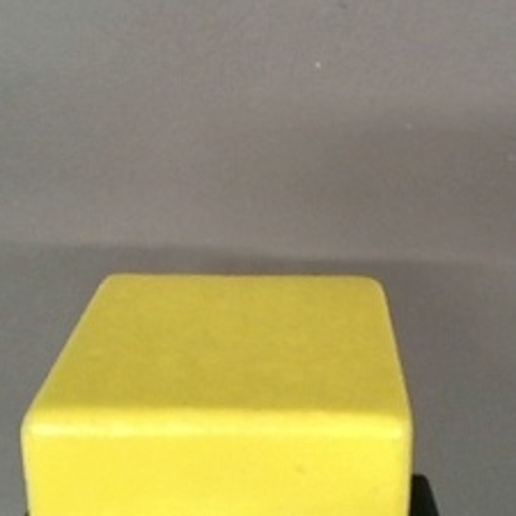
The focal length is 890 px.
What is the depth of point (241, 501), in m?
0.110
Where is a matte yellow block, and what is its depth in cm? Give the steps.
Position in the image: (219, 420)
Edges: (28, 496), (407, 496)
Size in the image = 407 - 28 = 379 px
True size: about 4.8 cm
Depth = focal length * true size / size in the image = 890 * 4.8 / 379 = 11.3 cm
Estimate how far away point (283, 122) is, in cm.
19.3
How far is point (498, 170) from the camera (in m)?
0.194
